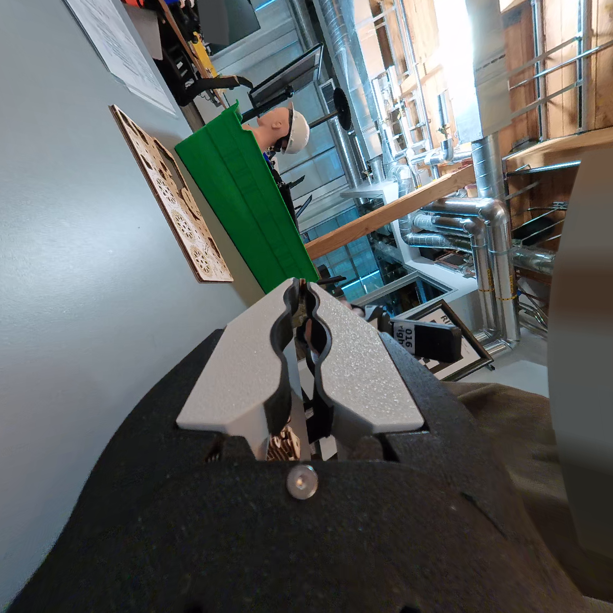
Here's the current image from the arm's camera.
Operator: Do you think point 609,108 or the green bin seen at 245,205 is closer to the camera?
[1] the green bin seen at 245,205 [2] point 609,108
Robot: 1
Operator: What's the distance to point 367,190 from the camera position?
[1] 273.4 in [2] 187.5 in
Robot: 2
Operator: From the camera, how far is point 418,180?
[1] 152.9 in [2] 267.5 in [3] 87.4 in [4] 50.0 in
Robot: 1
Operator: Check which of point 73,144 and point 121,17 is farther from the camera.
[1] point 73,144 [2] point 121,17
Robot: 2
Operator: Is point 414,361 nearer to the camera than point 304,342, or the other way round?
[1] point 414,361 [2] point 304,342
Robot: 1
